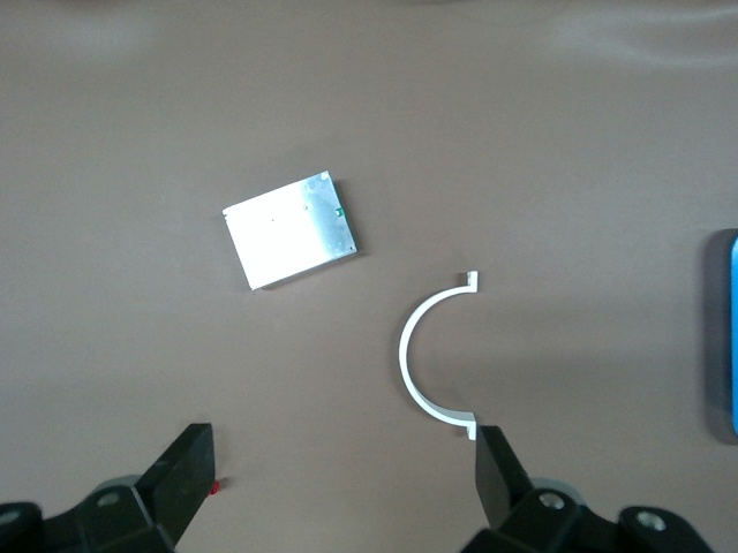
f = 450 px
Input: How wide is the silver plate near <288, 230> from the gripper's point of view?
Output: around 129 mm
Input: How far away does the silver plate near <288, 230> sit from the point where this was shot?
Output: around 512 mm
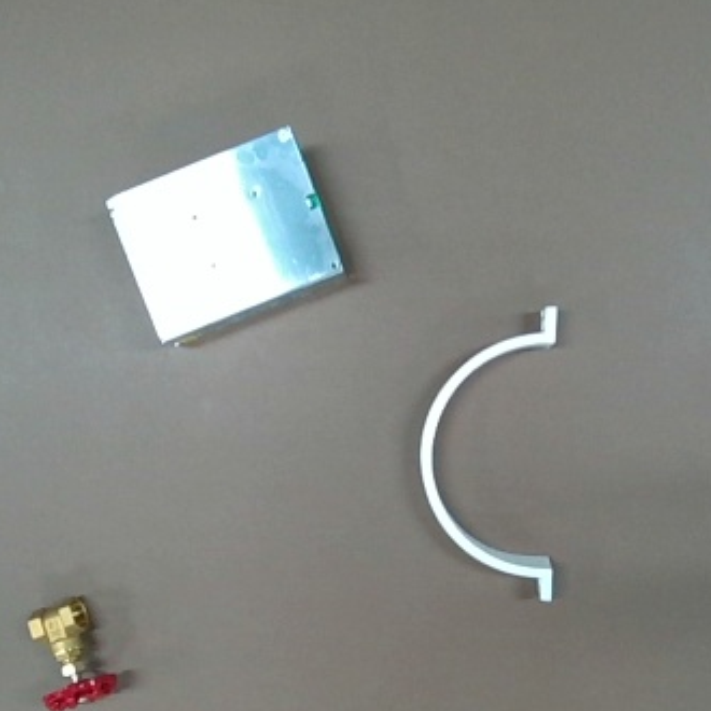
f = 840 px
Input: How far away does the silver plate near <227, 238> sit from the point where this was shot?
Output: around 541 mm
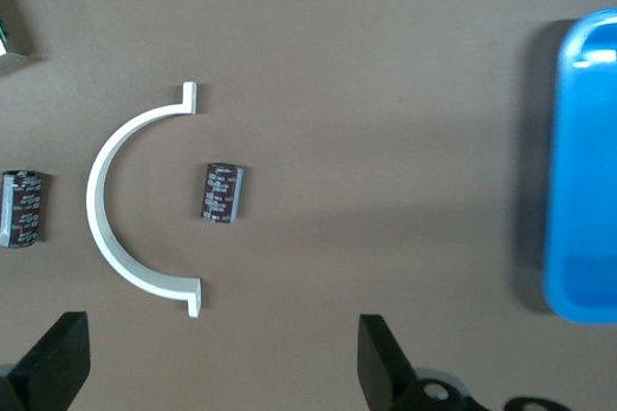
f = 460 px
Input: How far away does the cylindrical capacitor near <20, 184> sit from the point where this was shot?
Output: around 373 mm
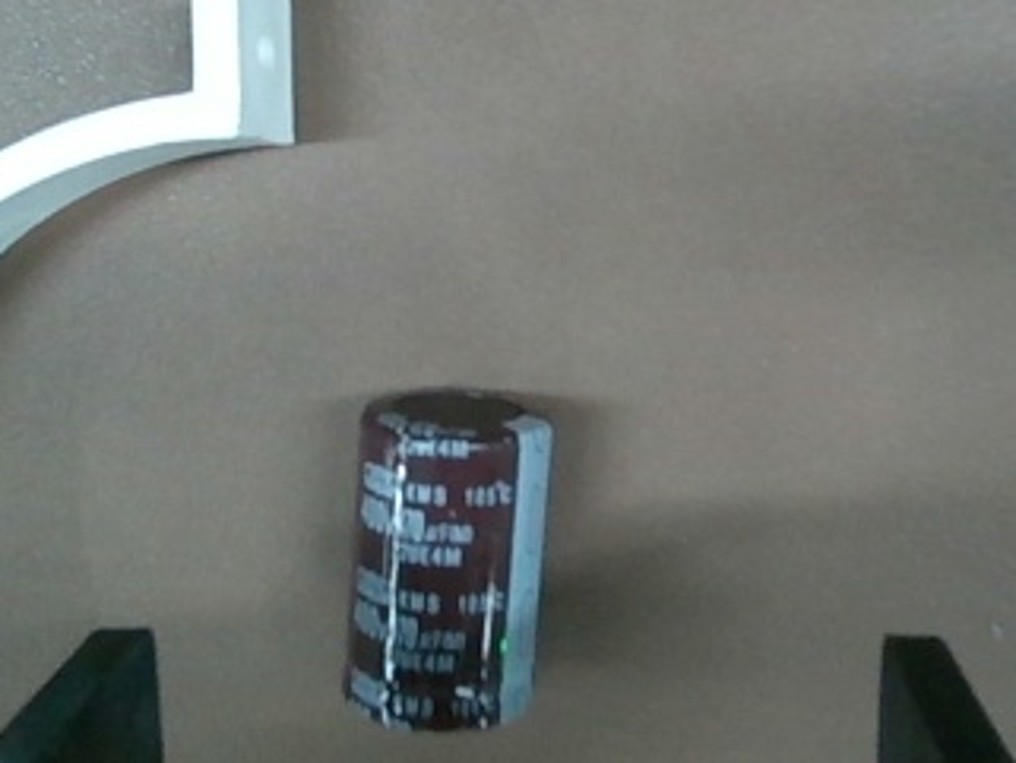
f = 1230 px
Input: How far away does the cylindrical capacitor near <454, 463> sit from the point where this was shot?
Output: around 179 mm
